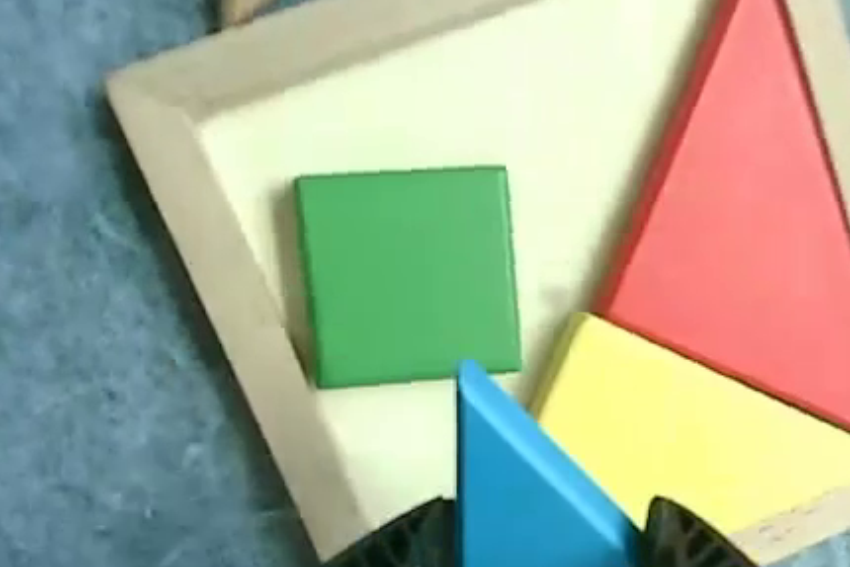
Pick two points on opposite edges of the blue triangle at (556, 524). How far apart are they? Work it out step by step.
True size ≈ 2.2 cm
Edges: (457, 524), (631, 524)
Apparent size = 631 − 457 = 174 px
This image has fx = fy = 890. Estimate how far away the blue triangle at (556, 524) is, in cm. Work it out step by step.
Distance from the camera = focal length × true size ÷ apparent size = 890 × 2.2 ÷ 174 = 11.3 cm
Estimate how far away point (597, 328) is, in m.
0.15
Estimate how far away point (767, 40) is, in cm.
15.3
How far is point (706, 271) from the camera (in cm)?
15.6
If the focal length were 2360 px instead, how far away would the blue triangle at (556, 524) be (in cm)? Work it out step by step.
Distance from the camera = focal length × true size ÷ apparent size = 2360 × 2.2 ÷ 174 = 29.8 cm
